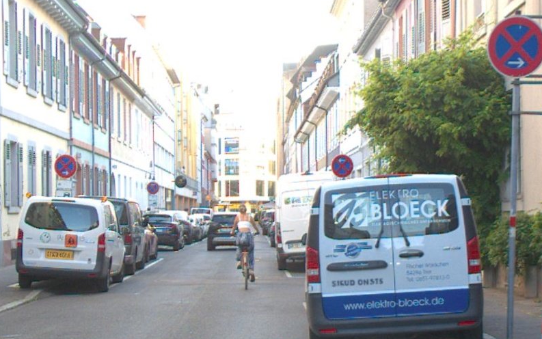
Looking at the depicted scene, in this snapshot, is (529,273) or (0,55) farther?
(0,55)

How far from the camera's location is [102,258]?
889 inches

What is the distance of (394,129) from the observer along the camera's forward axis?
2090 cm

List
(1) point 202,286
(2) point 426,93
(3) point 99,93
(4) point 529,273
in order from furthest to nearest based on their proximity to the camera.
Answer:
1. (3) point 99,93
2. (1) point 202,286
3. (2) point 426,93
4. (4) point 529,273

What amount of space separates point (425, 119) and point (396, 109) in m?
1.02

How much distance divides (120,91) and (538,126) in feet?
136

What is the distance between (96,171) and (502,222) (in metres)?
32.7

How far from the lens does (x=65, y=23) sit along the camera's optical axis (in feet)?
131

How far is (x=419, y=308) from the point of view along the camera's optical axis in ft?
36.6

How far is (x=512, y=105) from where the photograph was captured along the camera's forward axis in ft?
66.4

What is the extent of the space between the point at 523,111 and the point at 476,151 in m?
1.59

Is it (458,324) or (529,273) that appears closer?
(458,324)

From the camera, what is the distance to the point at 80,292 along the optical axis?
22691 mm

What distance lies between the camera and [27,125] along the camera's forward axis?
33708 millimetres

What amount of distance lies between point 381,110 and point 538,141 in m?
3.53

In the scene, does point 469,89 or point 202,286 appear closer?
point 469,89

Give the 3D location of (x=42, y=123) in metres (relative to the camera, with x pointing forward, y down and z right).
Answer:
(36.07, -1.43, -7.42)

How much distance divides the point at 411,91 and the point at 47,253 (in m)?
8.02

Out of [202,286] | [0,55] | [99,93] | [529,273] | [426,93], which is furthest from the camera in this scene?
[99,93]

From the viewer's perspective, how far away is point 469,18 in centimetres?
2421

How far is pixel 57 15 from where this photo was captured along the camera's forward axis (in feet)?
124

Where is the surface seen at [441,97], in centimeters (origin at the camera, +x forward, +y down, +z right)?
(1970, -122, 304)

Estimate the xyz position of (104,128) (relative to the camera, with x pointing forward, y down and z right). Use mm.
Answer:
(51482, -1824, -7745)
